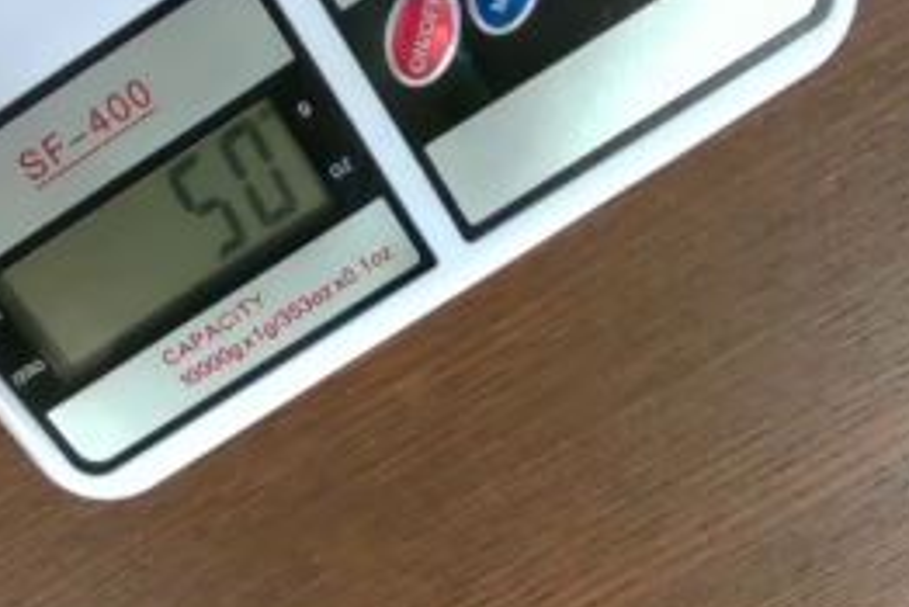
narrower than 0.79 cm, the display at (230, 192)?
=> no
